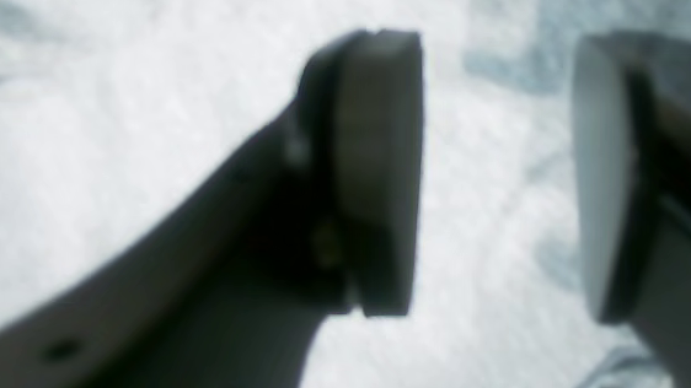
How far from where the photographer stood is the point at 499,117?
0.195 metres

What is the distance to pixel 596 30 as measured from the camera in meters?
0.177

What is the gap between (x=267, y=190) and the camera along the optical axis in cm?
8.6

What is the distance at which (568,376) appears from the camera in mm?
190

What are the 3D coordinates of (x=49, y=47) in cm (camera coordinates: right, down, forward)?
(-11.2, -5.9, 28.7)

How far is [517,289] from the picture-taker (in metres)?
0.197

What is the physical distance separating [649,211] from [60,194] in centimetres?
25.2

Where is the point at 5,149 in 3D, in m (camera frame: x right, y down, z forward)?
(-0.132, -0.020, 0.302)

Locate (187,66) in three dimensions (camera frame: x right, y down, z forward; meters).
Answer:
(-0.054, -0.046, 0.253)

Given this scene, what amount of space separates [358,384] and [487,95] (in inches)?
4.01

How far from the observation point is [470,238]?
0.668ft

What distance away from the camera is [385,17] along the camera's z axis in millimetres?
211

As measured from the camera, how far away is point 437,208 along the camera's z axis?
208 mm

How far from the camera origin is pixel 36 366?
63mm

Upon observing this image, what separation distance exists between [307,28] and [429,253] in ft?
0.276
